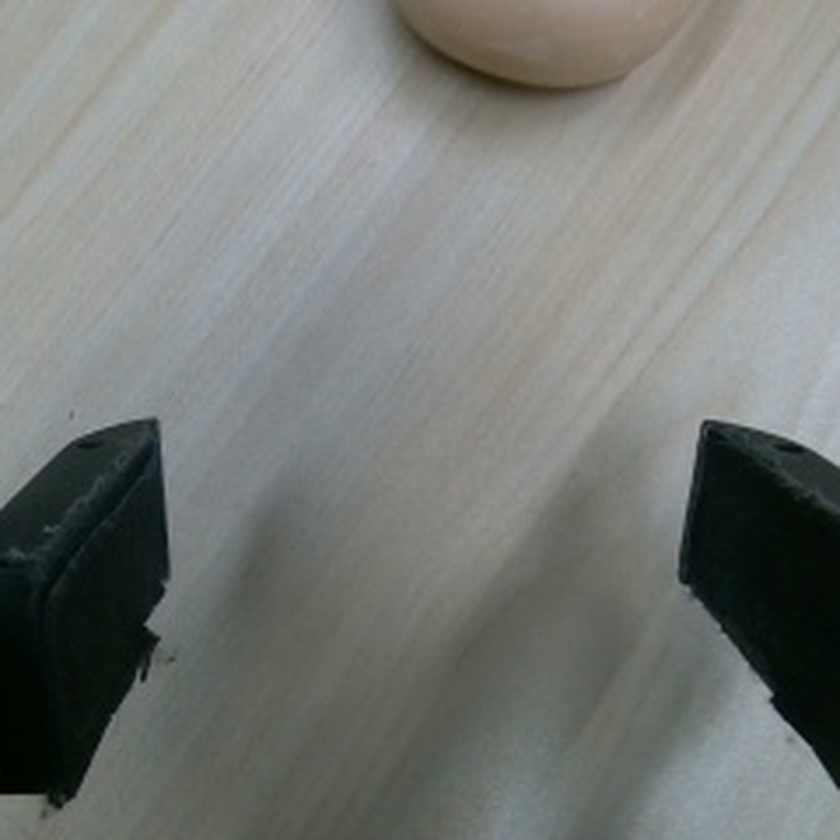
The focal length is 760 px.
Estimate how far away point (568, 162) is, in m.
0.133
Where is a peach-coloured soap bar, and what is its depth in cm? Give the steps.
Pixel: (537, 43)
Endpoints: (432, 43), (659, 43)
Size in the image = 659 - 432 = 227 px
Actual size ≈ 3.6 cm
Depth = focal length × actual size / size in the image = 760 × 3.6 / 227 = 12.1 cm
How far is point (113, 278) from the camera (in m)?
0.135
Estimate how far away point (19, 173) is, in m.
0.140
